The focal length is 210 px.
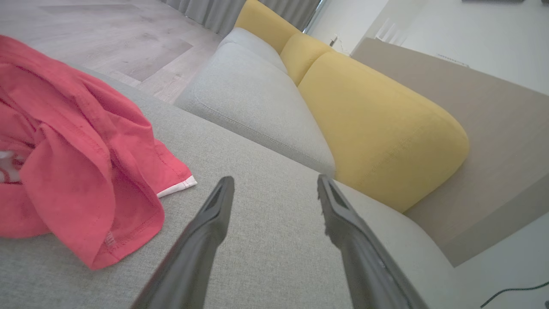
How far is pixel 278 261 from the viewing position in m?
0.253

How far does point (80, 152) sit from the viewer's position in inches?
5.89

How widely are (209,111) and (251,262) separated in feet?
1.447

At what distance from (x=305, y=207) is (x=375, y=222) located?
21.7cm

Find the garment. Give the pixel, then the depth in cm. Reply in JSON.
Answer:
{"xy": [73, 163], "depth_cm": 14.9}

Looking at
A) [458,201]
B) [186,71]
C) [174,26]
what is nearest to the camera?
[458,201]

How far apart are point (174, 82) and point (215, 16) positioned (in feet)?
8.148

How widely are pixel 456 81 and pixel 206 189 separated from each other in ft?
3.722

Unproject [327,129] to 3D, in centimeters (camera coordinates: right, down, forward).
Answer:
(25.2, -16.2, 99.5)

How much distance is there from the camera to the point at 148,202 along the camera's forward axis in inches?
8.29

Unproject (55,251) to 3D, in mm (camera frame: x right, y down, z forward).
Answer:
(-170, 68, 153)

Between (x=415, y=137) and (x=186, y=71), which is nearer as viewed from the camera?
(x=415, y=137)

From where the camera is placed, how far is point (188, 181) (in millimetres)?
259

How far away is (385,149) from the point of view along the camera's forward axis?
67.3cm

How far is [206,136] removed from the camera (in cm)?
37.9

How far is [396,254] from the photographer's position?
1.351 feet

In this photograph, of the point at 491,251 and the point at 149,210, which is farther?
the point at 491,251

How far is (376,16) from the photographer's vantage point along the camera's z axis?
5.238 ft
